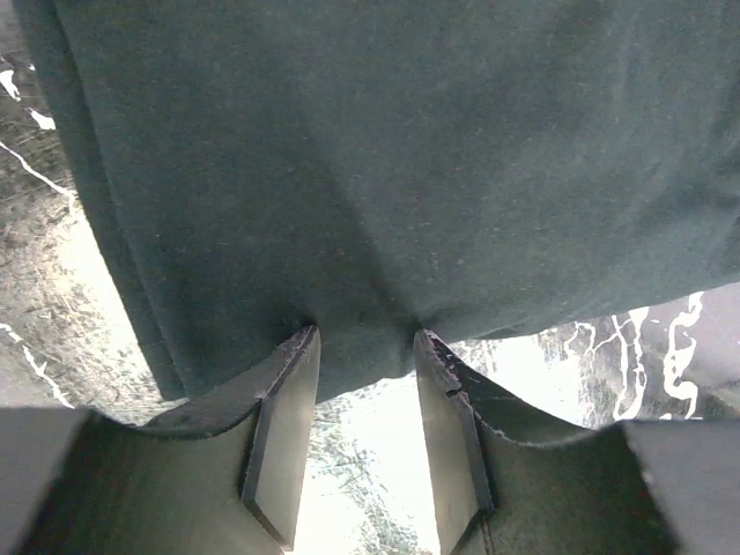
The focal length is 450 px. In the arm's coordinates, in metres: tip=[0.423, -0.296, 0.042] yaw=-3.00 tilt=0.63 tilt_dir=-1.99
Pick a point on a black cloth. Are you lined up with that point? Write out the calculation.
Black cloth: pixel (374, 172)
Where the gripper would land if lowered vertically: (361, 334)
Offset right in the picture ~ 0.003 m
Offset up in the picture ~ 0.054 m
Picture right, in the arm's axes = (cos(yaw), sin(yaw)) = (cos(-3.00), sin(-3.00)) = (-0.990, -0.141)
Picture up, in the arm's axes = (-sin(yaw), cos(yaw)) = (0.141, -0.990)
Move = offset right * picture right + offset up * picture up = 0.003 * (-0.990, -0.141) + 0.054 * (0.141, -0.990) = (0.005, -0.054) m
Goal = tip + move = (0.423, -0.296) + (0.005, -0.054) = (0.428, -0.350) m
Distance to move = sqrt(0.005**2 + (-0.054)**2) = 0.054 m
Lined up (within 0.02 m)? 0.054 >= 0.02, so no
